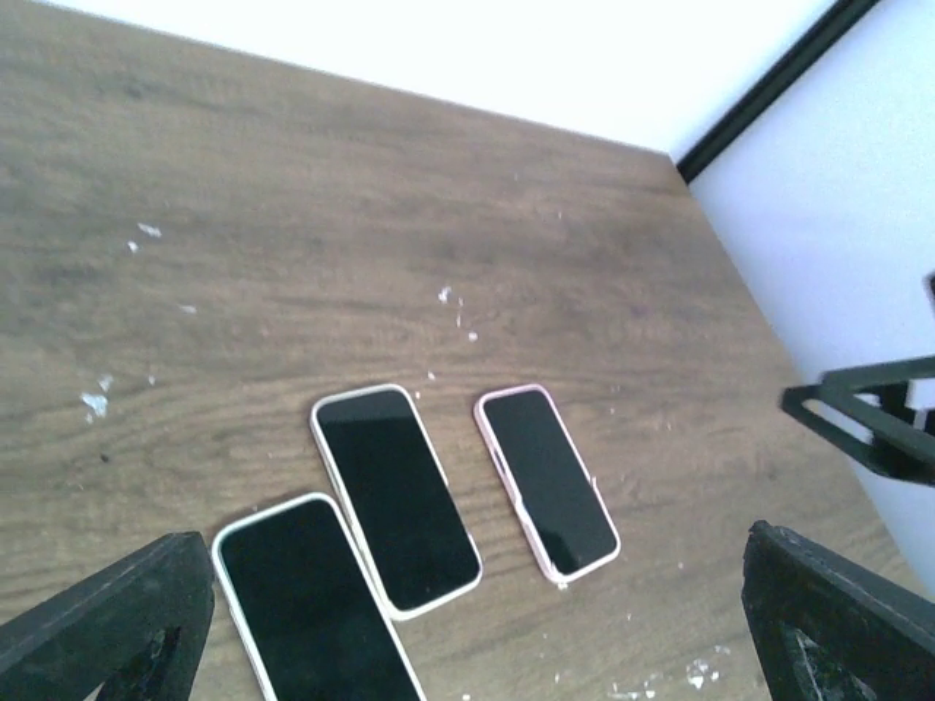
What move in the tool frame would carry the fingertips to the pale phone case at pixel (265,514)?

left: 12.4 centimeters, down: 15.5 centimeters and forward: 19.4 centimeters

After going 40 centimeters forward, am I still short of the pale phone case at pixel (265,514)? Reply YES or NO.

NO

